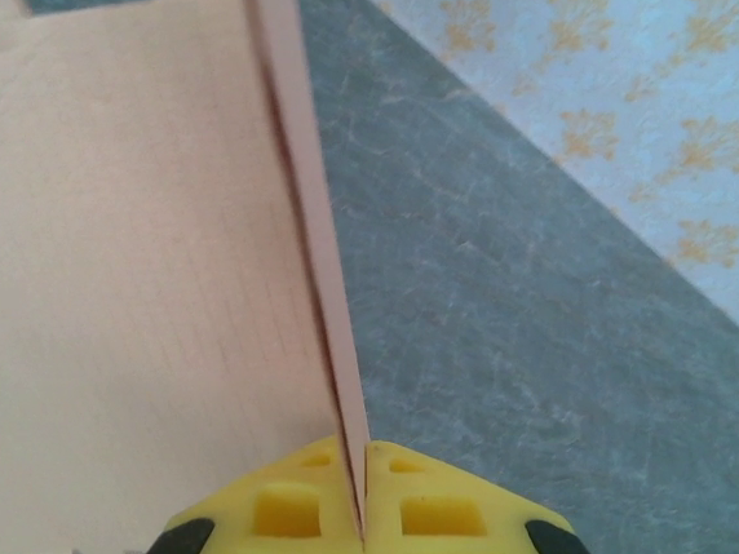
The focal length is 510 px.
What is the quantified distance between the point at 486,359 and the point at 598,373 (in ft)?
0.33

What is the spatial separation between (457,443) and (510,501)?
0.842 ft

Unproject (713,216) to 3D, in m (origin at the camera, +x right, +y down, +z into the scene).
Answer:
(0.293, -0.052, 0.427)

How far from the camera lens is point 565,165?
1.539 feet

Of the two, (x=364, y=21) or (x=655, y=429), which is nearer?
(x=655, y=429)

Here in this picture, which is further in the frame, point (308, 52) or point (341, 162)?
point (308, 52)

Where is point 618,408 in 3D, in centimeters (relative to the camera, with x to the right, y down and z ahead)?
(18.5, 9.8, 37.5)

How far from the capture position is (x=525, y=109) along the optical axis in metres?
0.46

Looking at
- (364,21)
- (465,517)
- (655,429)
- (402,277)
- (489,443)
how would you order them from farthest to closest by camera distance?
(364,21) → (655,429) → (402,277) → (489,443) → (465,517)

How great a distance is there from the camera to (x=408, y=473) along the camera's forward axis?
3.06 inches

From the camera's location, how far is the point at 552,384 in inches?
14.19

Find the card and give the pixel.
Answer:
(118, 227)

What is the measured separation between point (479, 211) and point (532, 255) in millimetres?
56

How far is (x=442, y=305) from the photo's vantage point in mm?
350

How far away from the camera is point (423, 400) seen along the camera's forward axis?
12.41 inches

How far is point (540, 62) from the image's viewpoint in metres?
0.42

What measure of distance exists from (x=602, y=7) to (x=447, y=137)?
0.15 metres

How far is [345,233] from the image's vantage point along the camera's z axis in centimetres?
34.3
